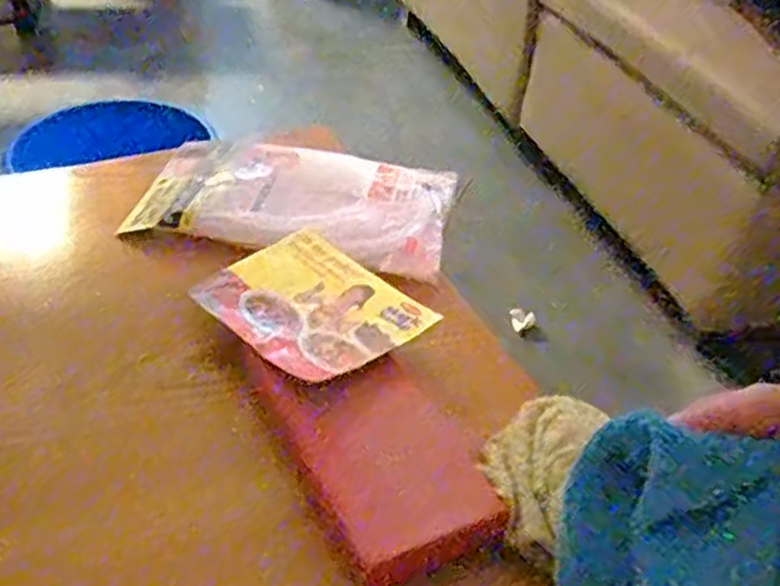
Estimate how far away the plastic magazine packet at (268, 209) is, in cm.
63.6
